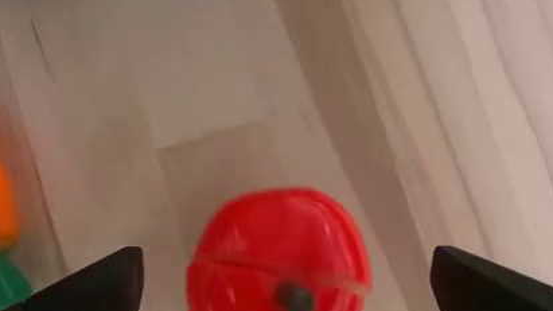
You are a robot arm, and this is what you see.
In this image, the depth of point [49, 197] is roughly 0.166 meters.
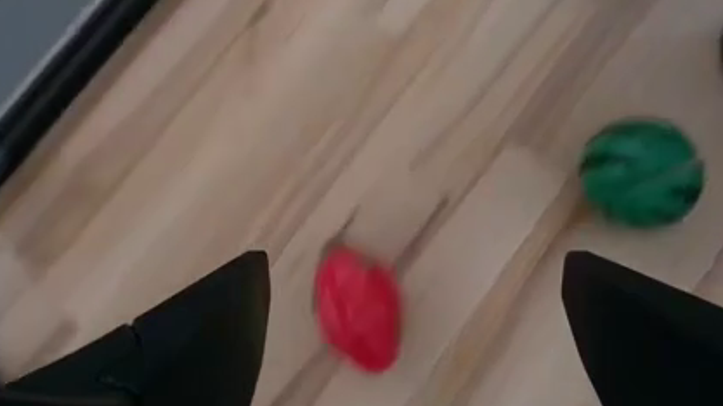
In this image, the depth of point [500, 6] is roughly 0.361 meters.
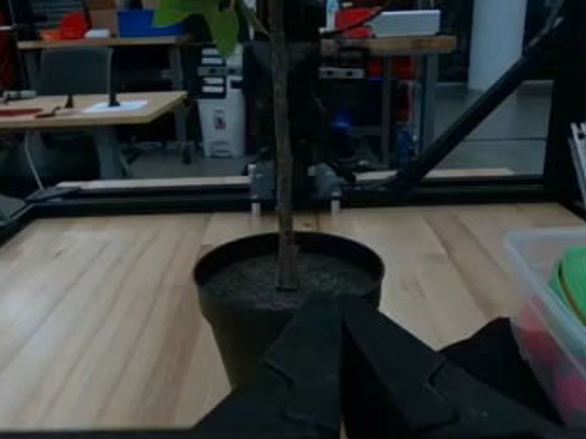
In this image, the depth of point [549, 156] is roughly 0.738 meters.
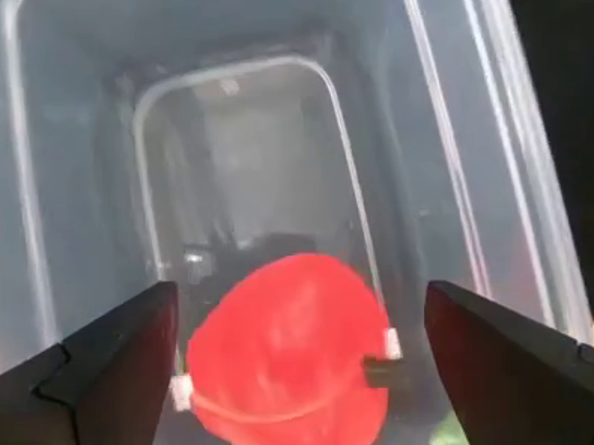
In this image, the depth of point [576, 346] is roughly 0.078 meters.
